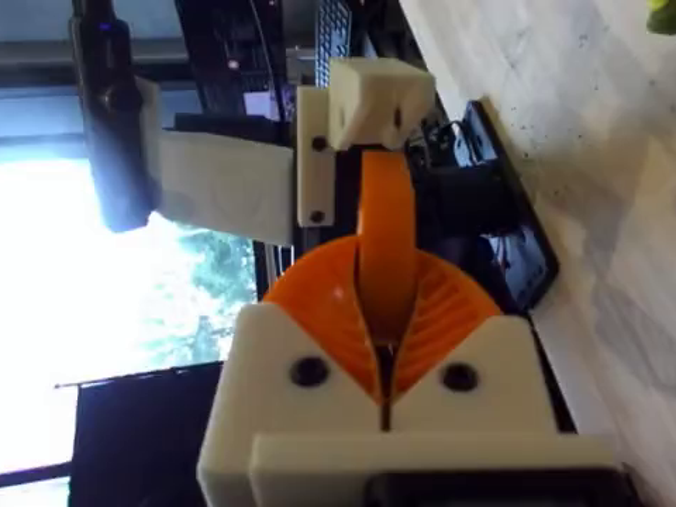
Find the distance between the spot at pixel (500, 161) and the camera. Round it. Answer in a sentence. Measured from the camera, the spot at pixel (500, 161) is 0.4m away.
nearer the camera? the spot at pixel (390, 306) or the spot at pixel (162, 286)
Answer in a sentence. Of the spot at pixel (390, 306) and the spot at pixel (162, 286), the shallower in depth is the spot at pixel (390, 306).
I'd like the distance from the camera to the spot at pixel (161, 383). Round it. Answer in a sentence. From the viewpoint of this photo, the spot at pixel (161, 383) is 2.4m away.
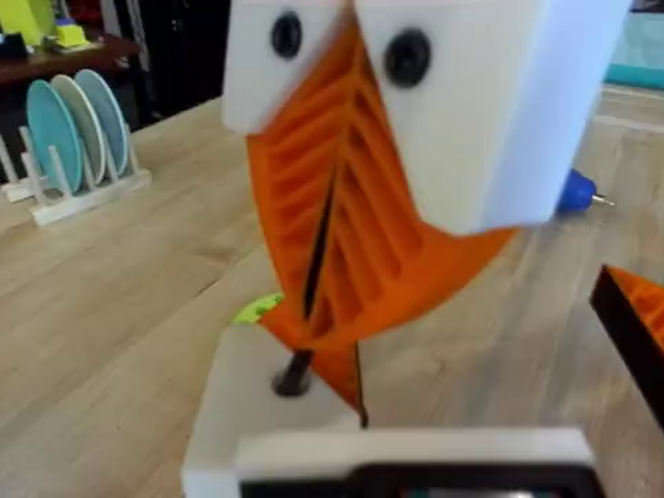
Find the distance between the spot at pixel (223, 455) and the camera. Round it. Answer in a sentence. Measured from the camera, the spot at pixel (223, 455) is 0.1m away.
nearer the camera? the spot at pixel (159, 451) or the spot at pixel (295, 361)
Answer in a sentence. Of the spot at pixel (159, 451) and the spot at pixel (295, 361), the shallower in depth is the spot at pixel (295, 361).
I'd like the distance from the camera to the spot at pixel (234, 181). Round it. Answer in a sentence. From the viewpoint of this photo, the spot at pixel (234, 181) is 0.6m away.
